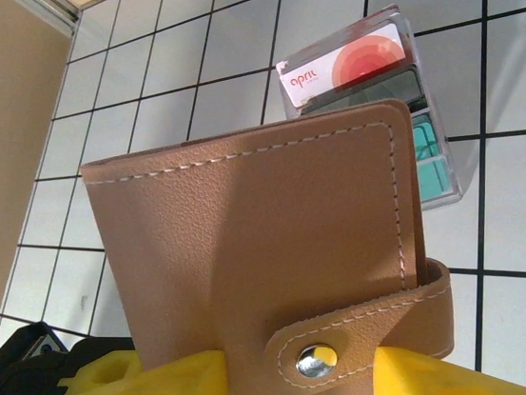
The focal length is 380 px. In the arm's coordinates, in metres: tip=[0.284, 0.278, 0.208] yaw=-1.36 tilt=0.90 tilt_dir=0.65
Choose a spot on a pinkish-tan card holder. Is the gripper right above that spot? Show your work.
Pinkish-tan card holder: at (253, 235)
Where the gripper would land: (299, 369)
Offset right in the image ≈ 0.004 m
Offset up in the image ≈ 0.027 m
Image right, in the arm's axes = (cos(yaw), sin(yaw)) = (cos(-1.36), sin(-1.36)) = (0.209, -0.978)
Image up, in the arm's axes = (-sin(yaw), cos(yaw)) = (0.978, 0.209)
Move = offset right × image right + offset up × image up = 0.004 × (0.209, -0.978) + 0.027 × (0.978, 0.209) = (0.027, 0.002) m
Goal = tip + move = (0.284, 0.278) + (0.027, 0.002) = (0.311, 0.280) m
Distance to move = √(0.027² + 0.002²) = 0.027 m
Lined up (within 0.02 m)? 0.027 ≥ 0.02, so no
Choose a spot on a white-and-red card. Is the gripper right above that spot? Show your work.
White-and-red card: at (342, 65)
Where the gripper would land: (299, 369)
Offset right in the image ≈ -0.023 m (measured parallel to the ground, though from here the point appears right of the landing spot)
Offset up in the image ≈ 0.196 m
Image right, in the arm's axes = (cos(yaw), sin(yaw)) = (cos(-1.36), sin(-1.36)) = (0.209, -0.978)
Image up, in the arm's axes = (-sin(yaw), cos(yaw)) = (0.978, 0.209)
Move = offset right × image right + offset up × image up = -0.023 × (0.209, -0.978) + 0.196 × (0.978, 0.209) = (0.187, 0.063) m
Goal = tip + move = (0.284, 0.278) + (0.187, 0.063) = (0.471, 0.341) m
Distance to move = √(0.187² + 0.063²) = 0.197 m
Lined up (within 0.02 m)? 0.197 ≥ 0.02, so no
